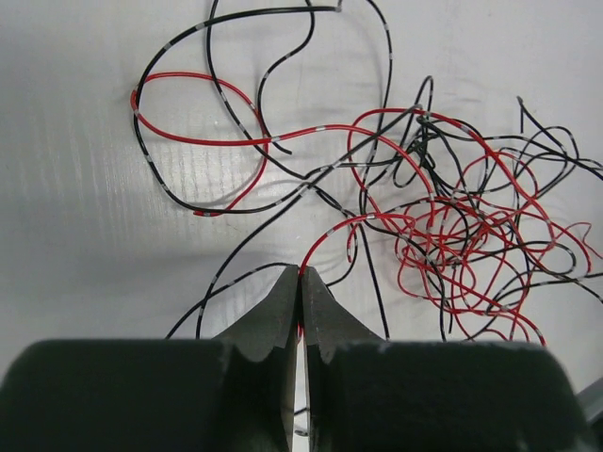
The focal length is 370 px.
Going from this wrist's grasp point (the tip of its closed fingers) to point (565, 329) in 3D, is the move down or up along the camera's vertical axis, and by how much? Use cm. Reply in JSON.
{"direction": "down", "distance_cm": 6.6}

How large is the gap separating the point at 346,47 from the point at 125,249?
129 millimetres

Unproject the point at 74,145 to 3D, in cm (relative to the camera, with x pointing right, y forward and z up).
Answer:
(-7.8, 12.4, 2.9)

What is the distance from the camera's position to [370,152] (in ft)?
0.604

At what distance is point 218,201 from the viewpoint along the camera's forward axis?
0.151 meters

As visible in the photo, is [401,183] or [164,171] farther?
[401,183]

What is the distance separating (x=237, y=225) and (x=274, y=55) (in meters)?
0.073

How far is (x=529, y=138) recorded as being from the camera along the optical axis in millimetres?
247

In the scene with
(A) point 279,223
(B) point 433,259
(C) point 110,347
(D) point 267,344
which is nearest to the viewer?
(C) point 110,347

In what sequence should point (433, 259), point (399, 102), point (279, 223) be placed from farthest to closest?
point (433, 259) > point (399, 102) > point (279, 223)

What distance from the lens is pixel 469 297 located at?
0.783ft

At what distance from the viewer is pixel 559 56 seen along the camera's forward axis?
0.249m

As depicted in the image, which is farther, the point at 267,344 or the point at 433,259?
the point at 433,259

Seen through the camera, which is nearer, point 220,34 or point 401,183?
point 220,34

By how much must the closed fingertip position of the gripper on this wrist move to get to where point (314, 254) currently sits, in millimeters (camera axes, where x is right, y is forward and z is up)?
(7, 28, 6)

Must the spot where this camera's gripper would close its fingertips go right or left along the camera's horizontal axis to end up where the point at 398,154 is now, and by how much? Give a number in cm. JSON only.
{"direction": "right", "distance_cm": 5.1}

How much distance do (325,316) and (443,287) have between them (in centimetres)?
14.6

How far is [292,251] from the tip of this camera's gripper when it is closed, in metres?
0.023

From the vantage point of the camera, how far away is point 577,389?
13.61 inches

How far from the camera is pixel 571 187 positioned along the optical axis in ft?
0.927

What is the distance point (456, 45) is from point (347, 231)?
0.397 ft

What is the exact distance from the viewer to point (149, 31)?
13.0cm

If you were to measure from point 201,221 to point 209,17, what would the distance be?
0.078 metres

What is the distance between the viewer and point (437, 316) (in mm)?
229

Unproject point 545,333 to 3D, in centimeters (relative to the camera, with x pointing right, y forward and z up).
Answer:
(19.7, 29.8, -8.3)

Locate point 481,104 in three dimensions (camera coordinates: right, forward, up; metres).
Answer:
(0.106, 0.219, 0.076)

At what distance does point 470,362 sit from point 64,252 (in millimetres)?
136
